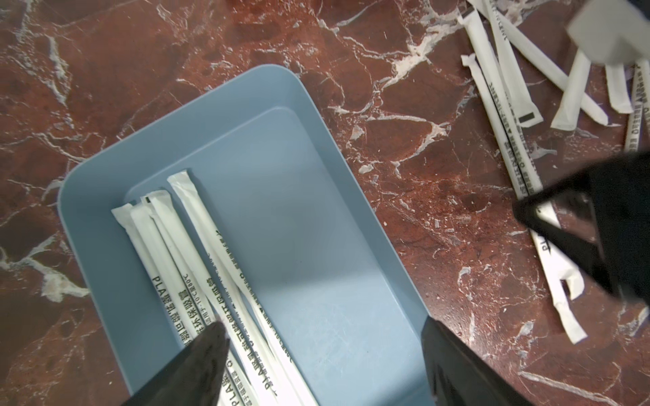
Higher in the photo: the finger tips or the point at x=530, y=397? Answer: The finger tips.
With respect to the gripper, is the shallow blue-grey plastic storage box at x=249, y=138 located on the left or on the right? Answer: Left.
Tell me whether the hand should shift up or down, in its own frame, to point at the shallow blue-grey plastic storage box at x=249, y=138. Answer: Up.
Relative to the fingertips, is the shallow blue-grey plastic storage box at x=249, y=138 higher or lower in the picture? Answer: Higher.
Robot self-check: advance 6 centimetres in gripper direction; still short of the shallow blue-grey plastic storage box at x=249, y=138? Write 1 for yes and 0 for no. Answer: 1
